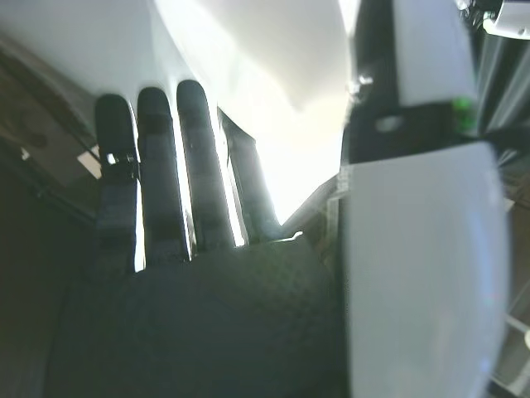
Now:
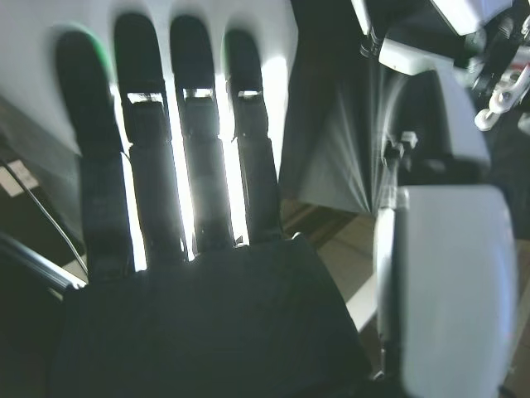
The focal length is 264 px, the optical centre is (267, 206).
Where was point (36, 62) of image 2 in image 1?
[109, 62]
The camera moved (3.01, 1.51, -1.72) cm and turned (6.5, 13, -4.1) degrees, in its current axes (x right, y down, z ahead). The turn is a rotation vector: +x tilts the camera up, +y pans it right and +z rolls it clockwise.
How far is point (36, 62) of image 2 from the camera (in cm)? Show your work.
Same point in image 1: (109, 62)
Lens distortion: too large to triangulate
Estimated depth ~ 38.9 cm
